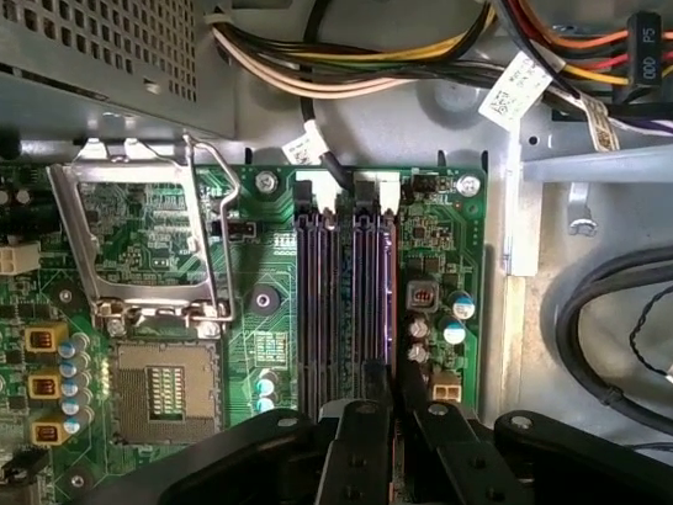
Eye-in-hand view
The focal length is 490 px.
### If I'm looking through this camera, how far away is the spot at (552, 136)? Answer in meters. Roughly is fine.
Estimated at 0.17 m.

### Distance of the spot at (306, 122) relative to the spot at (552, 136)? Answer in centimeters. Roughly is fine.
Best guess: 9 cm.

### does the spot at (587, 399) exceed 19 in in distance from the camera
No

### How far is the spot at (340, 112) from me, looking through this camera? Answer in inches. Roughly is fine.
About 7 in from the camera.

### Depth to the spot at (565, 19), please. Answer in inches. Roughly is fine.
Somewhere near 6 in.

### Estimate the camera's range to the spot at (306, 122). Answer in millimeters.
Close to 171 mm.

